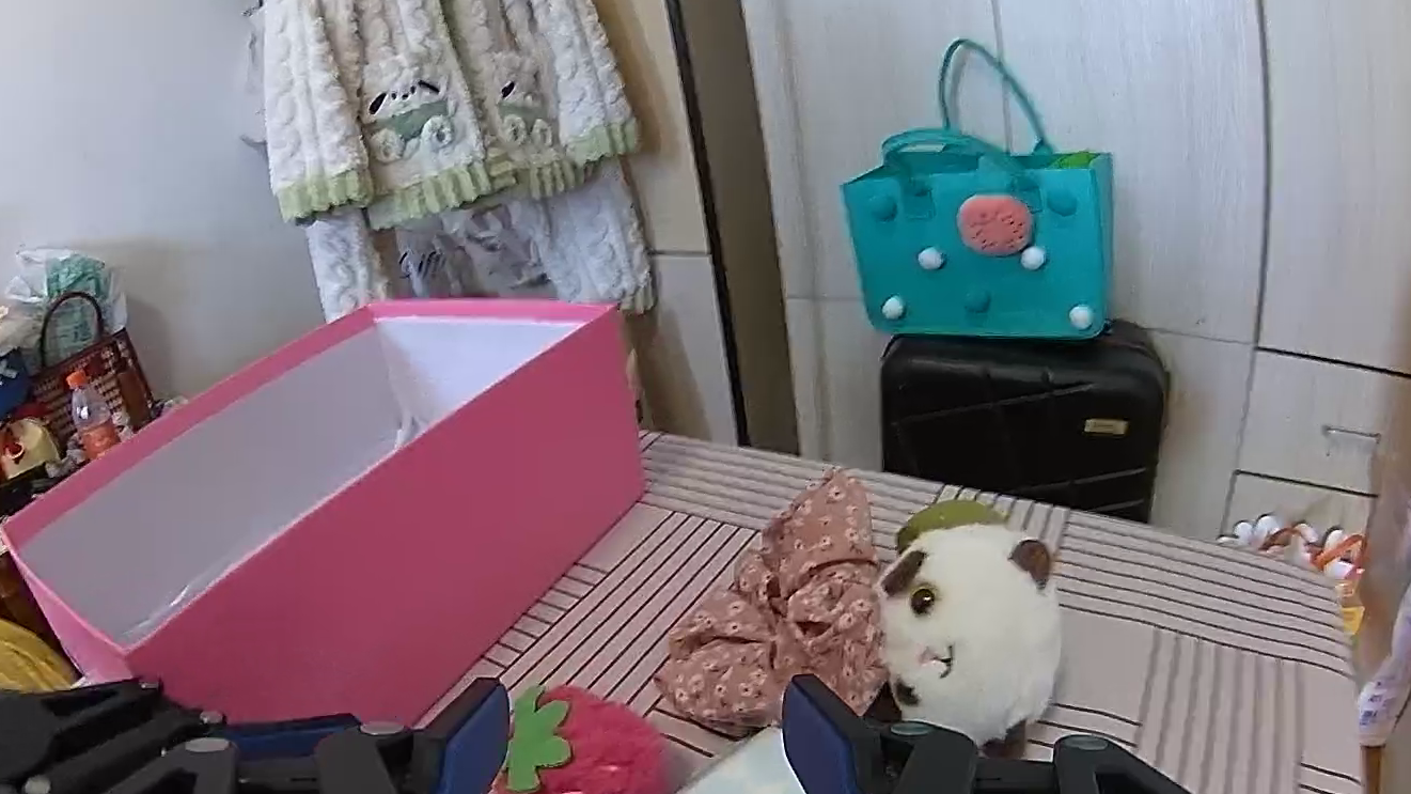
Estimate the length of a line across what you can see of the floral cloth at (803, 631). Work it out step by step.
True span ≈ 8.9 cm
Edges: (716, 728), (875, 553)
Apparent span = √((875 − 716)² + (728 − 553)²) = 236 px
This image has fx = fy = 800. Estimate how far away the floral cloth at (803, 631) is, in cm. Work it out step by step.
Distance = focal length × true span ÷ apparent span = 800 × 8.9 ÷ 236 = 30.2 cm
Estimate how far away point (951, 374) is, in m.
0.856
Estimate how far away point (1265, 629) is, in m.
0.272
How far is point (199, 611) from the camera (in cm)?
22.8
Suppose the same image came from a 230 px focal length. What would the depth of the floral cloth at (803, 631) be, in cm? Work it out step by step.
Distance = focal length × true span ÷ apparent span = 230 × 8.9 ÷ 236 = 8.7 cm
